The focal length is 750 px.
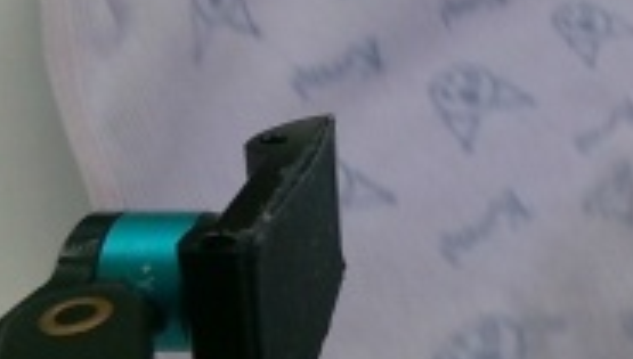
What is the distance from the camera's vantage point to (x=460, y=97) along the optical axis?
195mm

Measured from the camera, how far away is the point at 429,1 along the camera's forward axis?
210mm

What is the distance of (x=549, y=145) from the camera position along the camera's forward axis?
0.186 m

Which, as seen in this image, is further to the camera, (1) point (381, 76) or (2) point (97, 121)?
(1) point (381, 76)

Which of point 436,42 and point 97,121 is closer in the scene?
point 97,121

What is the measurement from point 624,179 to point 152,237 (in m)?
0.133

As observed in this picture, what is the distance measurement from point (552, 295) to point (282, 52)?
0.091m

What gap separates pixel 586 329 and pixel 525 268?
2.0cm

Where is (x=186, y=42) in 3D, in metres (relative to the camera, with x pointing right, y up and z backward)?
(-0.030, 0.033, -0.186)

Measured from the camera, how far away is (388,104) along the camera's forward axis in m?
0.194

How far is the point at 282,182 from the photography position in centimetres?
7.9

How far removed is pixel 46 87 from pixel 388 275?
0.333 ft

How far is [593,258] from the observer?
164 mm

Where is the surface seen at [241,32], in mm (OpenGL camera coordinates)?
(-18, 38, -195)

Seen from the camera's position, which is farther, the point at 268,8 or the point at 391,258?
the point at 268,8

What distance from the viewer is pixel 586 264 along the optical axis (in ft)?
0.535

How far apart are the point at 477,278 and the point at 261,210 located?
100 mm

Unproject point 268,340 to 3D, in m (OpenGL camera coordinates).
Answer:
(-0.004, -0.015, -0.072)

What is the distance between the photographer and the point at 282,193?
0.078 m

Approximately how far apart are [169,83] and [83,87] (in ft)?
0.060

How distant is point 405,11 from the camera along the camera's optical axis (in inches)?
8.13
